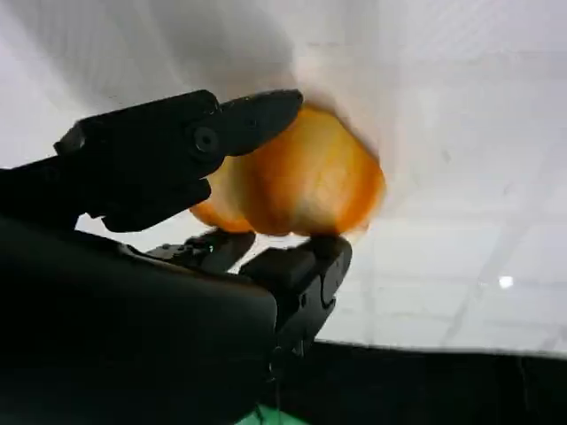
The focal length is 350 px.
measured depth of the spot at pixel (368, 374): 64.8 cm.
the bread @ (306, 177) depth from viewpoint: 14.5 cm.
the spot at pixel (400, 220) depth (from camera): 22.3 cm.
